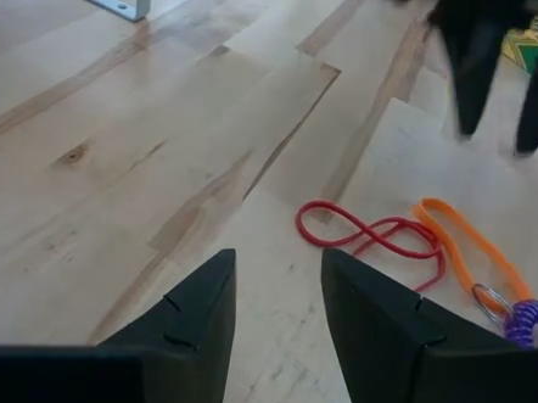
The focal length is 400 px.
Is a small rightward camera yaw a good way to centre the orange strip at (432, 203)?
yes

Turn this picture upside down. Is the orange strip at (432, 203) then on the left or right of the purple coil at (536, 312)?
right

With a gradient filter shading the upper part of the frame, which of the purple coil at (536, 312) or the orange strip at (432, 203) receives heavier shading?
the orange strip

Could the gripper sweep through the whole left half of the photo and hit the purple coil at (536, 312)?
no

